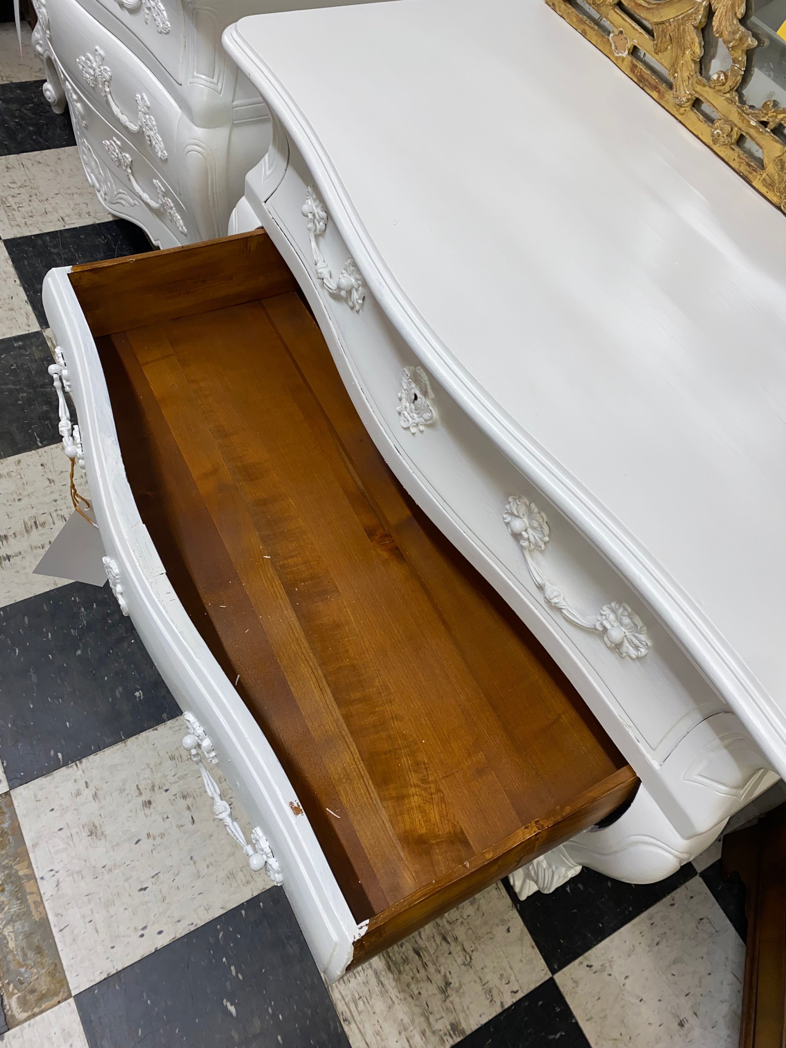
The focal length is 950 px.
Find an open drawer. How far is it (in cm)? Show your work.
Position in the image: (311, 603)
Edge pixels: (112, 262), (479, 886)
Apparent size = sqrt((479 - 112)^2 + (886 - 262)^2) = 724 px
Real size: about 68.4 cm
Depth = focal length * real size / apparent size = 950 * 68.4 / 724 = 89.8 cm
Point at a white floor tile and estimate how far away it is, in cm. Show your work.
Position in the image: (131, 853)
Edge pixels: (79, 991), (169, 721)
Apparent size = sqrt((169 - 79)^2 + (991 - 721)^2) = 285 px
Real size: about 33.3 cm
Depth = focal length * real size / apparent size = 950 * 33.3 / 285 = 111.0 cm
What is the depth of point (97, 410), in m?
0.858
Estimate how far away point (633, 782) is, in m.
0.800
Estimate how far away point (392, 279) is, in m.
0.776
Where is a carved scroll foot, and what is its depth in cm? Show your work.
Position in the image: (544, 873)
Edge pixels: (512, 888), (572, 860)
Apparent size = sqrt((572 - 512)^2 + (888 - 860)^2) = 66 px
Real size: about 7.3 cm
Depth = focal length * real size / apparent size = 950 * 7.3 / 66 = 105.1 cm
